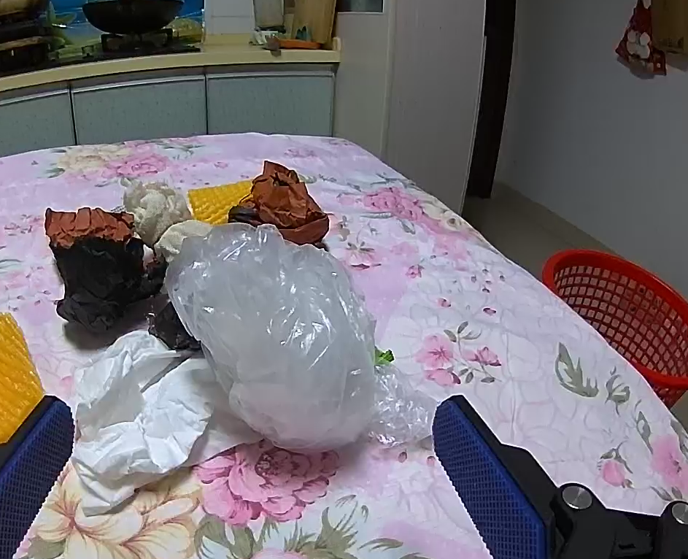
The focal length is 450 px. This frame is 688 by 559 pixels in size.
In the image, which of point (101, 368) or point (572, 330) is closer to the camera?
point (101, 368)

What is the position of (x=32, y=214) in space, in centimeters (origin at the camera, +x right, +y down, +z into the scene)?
(-29.2, -6.4, 35.0)

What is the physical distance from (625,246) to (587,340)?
2.018 meters

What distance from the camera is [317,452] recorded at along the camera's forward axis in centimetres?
18.9

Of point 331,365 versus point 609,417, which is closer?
point 331,365

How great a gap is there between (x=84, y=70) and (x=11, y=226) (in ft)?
2.719

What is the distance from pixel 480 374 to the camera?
0.242 metres

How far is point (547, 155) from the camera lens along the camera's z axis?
2206mm

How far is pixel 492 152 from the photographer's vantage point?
2.459 meters

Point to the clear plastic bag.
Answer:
(280, 333)

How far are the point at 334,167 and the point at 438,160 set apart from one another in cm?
75.7

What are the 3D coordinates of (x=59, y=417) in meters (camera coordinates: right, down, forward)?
(-0.067, 0.034, 0.089)

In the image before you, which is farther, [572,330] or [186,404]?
[572,330]

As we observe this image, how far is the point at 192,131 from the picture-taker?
112.7 centimetres

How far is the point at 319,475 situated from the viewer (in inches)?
7.02

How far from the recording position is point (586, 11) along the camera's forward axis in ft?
5.492

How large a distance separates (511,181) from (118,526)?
2.674m

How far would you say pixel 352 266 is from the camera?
33.6 cm
